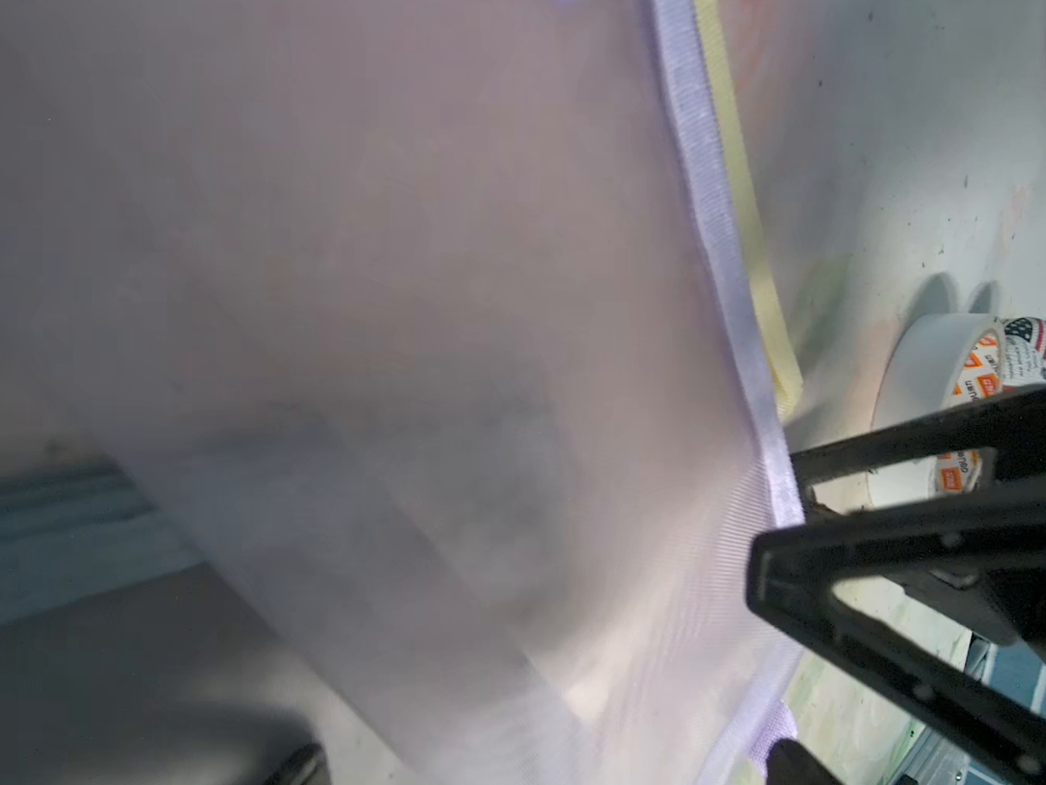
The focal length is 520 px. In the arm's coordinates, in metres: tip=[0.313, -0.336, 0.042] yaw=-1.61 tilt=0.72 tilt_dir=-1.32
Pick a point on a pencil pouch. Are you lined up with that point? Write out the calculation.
Pencil pouch: at (385, 277)
Going straight down, the gripper lands at: (481, 664)
Gap right in the image ≈ -0.015 m
Gap up in the image ≈ 0.075 m
Image right, in the arm's axes = (cos(yaw), sin(yaw)) = (cos(-1.61), sin(-1.61)) = (-0.039, -0.999)
Image up, in the arm's axes = (-sin(yaw), cos(yaw)) = (0.999, -0.039)
Move = gap right × image right + gap up × image up = -0.015 × (-0.039, -0.999) + 0.075 × (0.999, -0.039) = (0.076, 0.012) m
Target = tip + move = (0.313, -0.336) + (0.076, 0.012) = (0.389, -0.324) m
Distance to move = √(0.076² + 0.012²) = 0.077 m
Lined up (within 0.02 m)? 0.077 ≥ 0.02, so no
